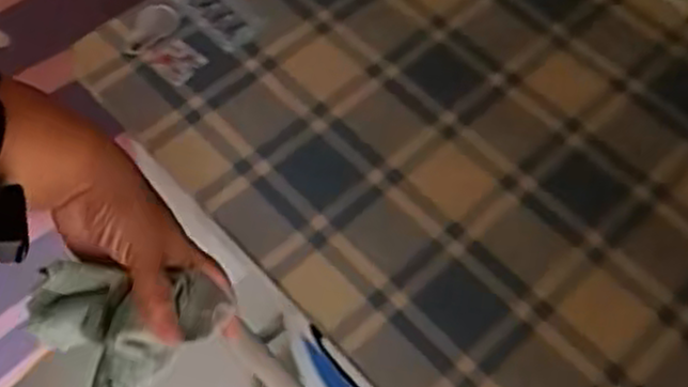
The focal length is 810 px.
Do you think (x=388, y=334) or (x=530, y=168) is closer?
(x=388, y=334)

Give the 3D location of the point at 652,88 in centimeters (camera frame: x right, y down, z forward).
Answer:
(28.2, -9.7, 75.9)

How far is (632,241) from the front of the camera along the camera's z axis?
677 mm

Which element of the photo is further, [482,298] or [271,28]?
[271,28]

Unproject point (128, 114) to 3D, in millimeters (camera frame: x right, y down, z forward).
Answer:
(-190, -69, 705)

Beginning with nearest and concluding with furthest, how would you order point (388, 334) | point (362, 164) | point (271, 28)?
point (388, 334)
point (362, 164)
point (271, 28)

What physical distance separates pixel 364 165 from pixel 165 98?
19.1 cm

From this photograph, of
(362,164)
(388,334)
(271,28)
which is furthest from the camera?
(271,28)

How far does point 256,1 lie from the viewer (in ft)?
2.584

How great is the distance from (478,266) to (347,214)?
11.3 centimetres

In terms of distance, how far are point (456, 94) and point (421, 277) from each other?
0.615 feet

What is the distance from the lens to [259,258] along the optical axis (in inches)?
25.85

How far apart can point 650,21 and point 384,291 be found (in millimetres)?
409

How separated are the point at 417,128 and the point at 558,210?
13.5 centimetres

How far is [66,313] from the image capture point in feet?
1.778

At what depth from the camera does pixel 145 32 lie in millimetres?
763

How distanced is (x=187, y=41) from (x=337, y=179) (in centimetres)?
20.5

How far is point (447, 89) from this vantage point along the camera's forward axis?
756 mm

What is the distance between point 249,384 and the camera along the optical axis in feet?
4.213

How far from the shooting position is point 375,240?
0.677 meters

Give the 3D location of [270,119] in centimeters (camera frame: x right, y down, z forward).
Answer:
(-6.5, -6.6, 71.5)

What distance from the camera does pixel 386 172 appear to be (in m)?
0.705

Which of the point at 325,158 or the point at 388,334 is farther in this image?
the point at 325,158
